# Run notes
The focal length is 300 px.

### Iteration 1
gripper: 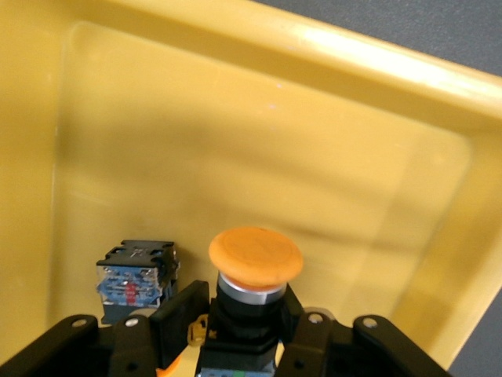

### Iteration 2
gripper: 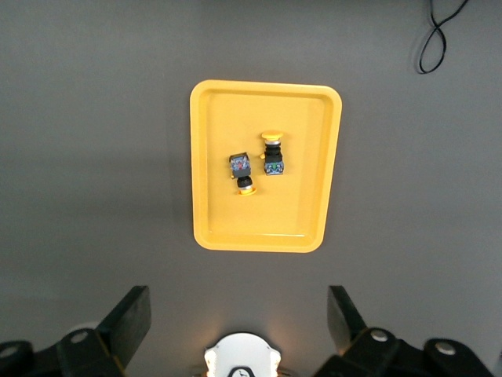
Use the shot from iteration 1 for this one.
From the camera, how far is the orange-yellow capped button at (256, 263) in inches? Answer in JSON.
{"answer_in": 4.5}
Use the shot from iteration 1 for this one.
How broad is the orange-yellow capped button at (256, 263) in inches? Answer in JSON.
{"answer_in": 1.5}
